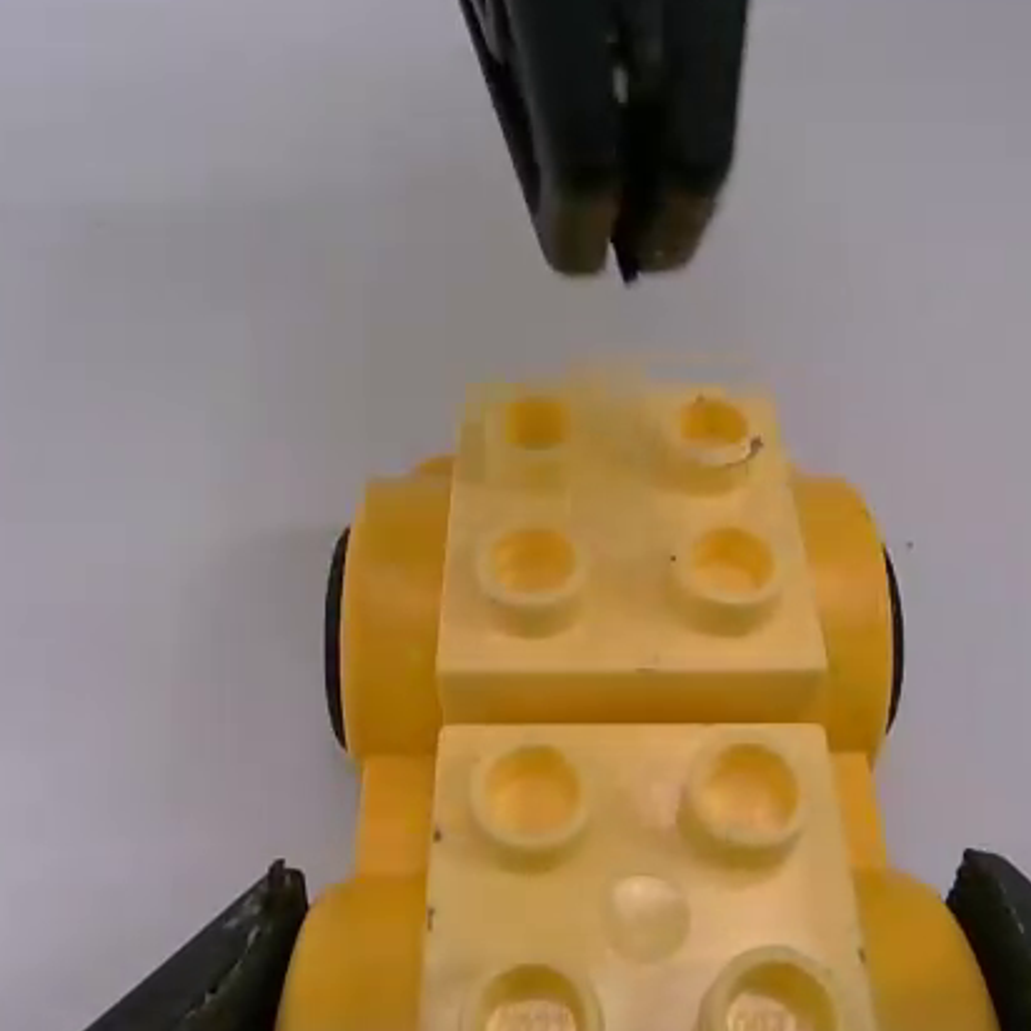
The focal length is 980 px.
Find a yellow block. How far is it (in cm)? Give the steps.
Position in the image: (646, 989)
Edge pixels: (424, 944), (859, 944)
Size in pixels = 859 - 424 = 435 px
True size: about 3.2 cm
Distance = focal length * true size / size in pixels = 980 * 3.2 / 435 = 7.2 cm
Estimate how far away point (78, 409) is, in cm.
15.5
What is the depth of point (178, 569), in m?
0.137
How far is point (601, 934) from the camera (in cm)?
7.0
